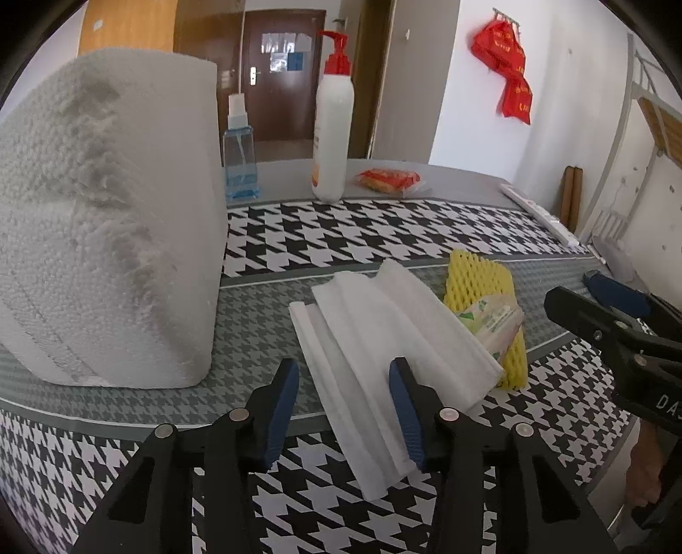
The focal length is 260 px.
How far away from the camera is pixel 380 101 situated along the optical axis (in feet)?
5.118

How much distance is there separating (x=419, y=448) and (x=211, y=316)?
5.43 inches

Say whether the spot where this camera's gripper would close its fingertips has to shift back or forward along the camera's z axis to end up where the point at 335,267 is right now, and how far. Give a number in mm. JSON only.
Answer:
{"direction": "forward", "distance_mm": 80}

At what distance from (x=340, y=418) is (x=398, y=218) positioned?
0.224 metres

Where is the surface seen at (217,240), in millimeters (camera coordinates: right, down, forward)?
(-96, -43, 182)

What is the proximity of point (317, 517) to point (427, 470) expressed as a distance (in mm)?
69

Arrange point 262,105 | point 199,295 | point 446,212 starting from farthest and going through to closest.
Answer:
1. point 262,105
2. point 446,212
3. point 199,295

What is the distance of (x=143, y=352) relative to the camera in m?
0.094

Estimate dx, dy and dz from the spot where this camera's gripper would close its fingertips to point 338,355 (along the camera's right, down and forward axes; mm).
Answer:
(-2, -3, 8)

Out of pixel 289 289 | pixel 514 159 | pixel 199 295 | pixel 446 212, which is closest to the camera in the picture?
pixel 199 295

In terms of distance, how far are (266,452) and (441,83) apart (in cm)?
147.8

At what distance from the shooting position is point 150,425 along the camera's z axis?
0.106 metres

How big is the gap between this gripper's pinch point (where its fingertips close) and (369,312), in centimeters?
3.2

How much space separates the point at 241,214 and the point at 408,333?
0.720 ft

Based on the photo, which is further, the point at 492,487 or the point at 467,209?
the point at 467,209

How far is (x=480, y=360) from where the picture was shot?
0.366ft

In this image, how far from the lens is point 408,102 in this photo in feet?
4.049

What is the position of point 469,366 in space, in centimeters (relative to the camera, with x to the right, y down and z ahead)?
(6.1, 3.4, 11.3)

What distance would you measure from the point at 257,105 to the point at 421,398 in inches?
150.35

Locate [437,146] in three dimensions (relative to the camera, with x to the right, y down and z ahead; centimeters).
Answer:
(49.2, -78.0, 114.0)

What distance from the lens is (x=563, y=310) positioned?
9.8 cm

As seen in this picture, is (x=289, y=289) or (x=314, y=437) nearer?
(x=314, y=437)

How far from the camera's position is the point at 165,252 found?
0.282 feet

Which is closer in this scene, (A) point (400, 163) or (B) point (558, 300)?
(B) point (558, 300)

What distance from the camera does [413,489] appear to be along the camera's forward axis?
102 millimetres

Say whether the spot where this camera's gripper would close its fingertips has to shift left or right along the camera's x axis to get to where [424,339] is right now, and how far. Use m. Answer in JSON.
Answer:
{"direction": "right", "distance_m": 0.040}

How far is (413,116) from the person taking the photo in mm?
1221
